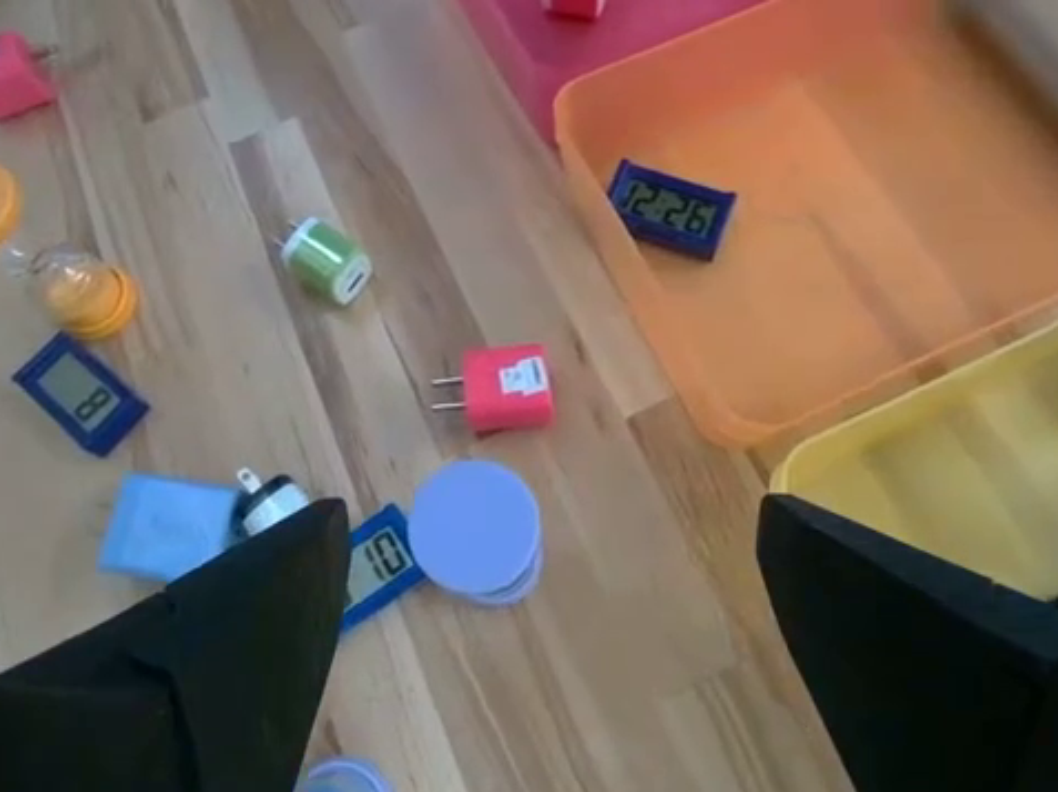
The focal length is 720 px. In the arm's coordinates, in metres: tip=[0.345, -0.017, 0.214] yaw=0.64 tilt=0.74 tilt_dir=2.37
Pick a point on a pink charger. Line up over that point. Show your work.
Pink charger: at (509, 389)
Where the gripper would land: (593, 623)
Offset right in the image ~ -0.032 m
Offset up in the image ~ 0.097 m
Image right, in the arm's axes = (cos(yaw), sin(yaw)) = (cos(0.64), sin(0.64)) = (0.802, 0.597)
Image up, in the arm's axes = (-sin(yaw), cos(yaw)) = (-0.597, 0.802)
Move = offset right * image right + offset up * image up = -0.032 * (0.802, 0.597) + 0.097 * (-0.597, 0.802) = (-0.084, 0.059) m
Target = tip + move = (0.345, -0.017) + (-0.084, 0.059) = (0.261, 0.042) m
Distance to move = sqrt((-0.084)**2 + 0.059**2) = 0.103 m
Lined up before moving (within 0.02 m)? 0.103 >= 0.02, so no
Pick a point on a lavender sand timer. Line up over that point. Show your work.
Lavender sand timer: at (477, 529)
Where the gripper would land: (593, 623)
Offset right in the image ~ -0.035 m
Offset up in the image ~ 0.023 m
Image right, in the arm's axes = (cos(yaw), sin(yaw)) = (cos(0.64), sin(0.64)) = (0.802, 0.597)
Image up, in the arm's axes = (-sin(yaw), cos(yaw)) = (-0.597, 0.802)
Move = offset right * image right + offset up * image up = -0.035 * (0.802, 0.597) + 0.023 * (-0.597, 0.802) = (-0.042, -0.002) m
Target = tip + move = (0.345, -0.017) + (-0.042, -0.002) = (0.303, -0.019) m
Distance to move = sqrt((-0.042)**2 + (-0.002)**2) = 0.042 m
Lined up before moving (within 0.02 m)? 0.042 >= 0.02, so no
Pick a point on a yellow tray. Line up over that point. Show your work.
Yellow tray: at (1019, 478)
Where the gripper would land: (593, 623)
Offset right in the image ~ 0.194 m
Offset up in the image ~ 0.061 m
Image right, in the arm's axes = (cos(yaw), sin(yaw)) = (cos(0.64), sin(0.64)) = (0.802, 0.597)
Image up, in the arm's axes = (-sin(yaw), cos(yaw)) = (-0.597, 0.802)
Move = offset right * image right + offset up * image up = 0.194 * (0.802, 0.597) + 0.061 * (-0.597, 0.802) = (0.119, 0.165) m
Target = tip + move = (0.345, -0.017) + (0.119, 0.165) = (0.464, 0.148) m
Distance to move = sqrt(0.119**2 + 0.165**2) = 0.203 m
Lined up before moving (within 0.02 m)? 0.203 >= 0.02, so no
